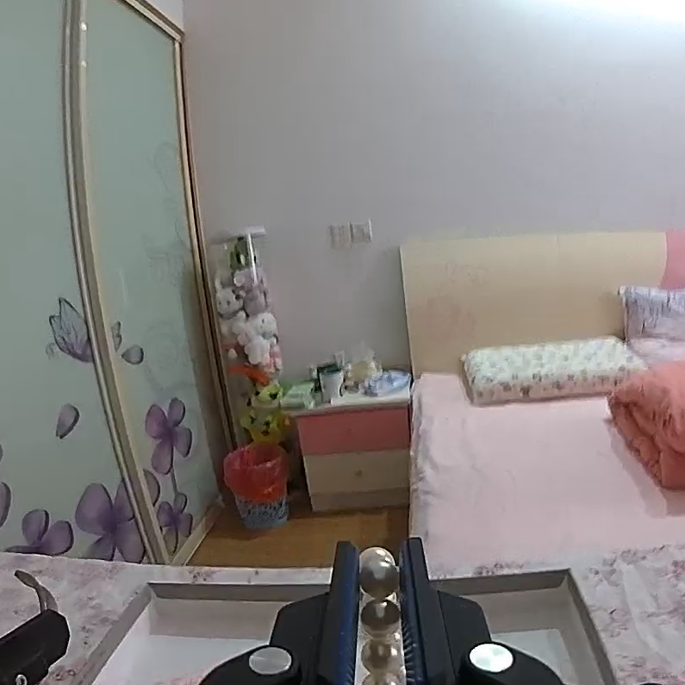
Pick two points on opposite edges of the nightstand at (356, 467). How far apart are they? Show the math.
Actual size ~ 46.5 cm
Endpoints: (349, 393), (360, 508)
Apparent size = sqrt((360 - 349)**2 + (508 - 393)**2) = 116 px
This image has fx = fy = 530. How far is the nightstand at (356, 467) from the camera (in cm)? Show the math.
Distance = focal length * actual size / apparent size = 530 * 46.5 / 116 = 212.5 cm
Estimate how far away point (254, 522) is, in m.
2.060
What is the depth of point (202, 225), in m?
2.193
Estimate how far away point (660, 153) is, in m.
1.929
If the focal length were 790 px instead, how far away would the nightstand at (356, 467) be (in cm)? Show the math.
Distance = focal length * actual size / apparent size = 790 * 46.5 / 116 = 316.7 cm
